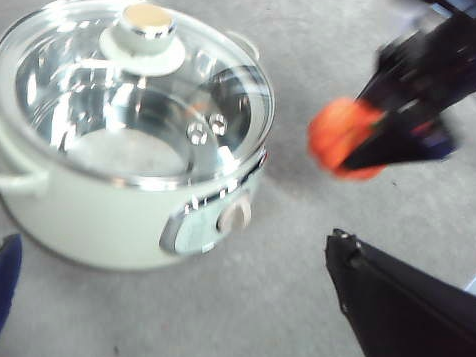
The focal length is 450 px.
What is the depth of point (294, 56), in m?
0.718
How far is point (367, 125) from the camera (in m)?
0.380
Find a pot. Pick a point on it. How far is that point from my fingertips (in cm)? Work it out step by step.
Where the fingertips would meet: at (176, 246), depth ≈ 13.3 cm
Pot: at (100, 204), depth ≈ 32.2 cm
Ahead = object depth - fingertip depth = 32.2 - 13.3 = 18.9 cm
Right of the fingertips ≈ -5.4 cm
Down from the fingertips ≈ 0.9 cm
Straight-line distance = √(ahead² + right² + down²) = √(18.9² + (-5.4)² + 0.9²) = 19.7 cm
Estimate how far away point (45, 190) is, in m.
0.332
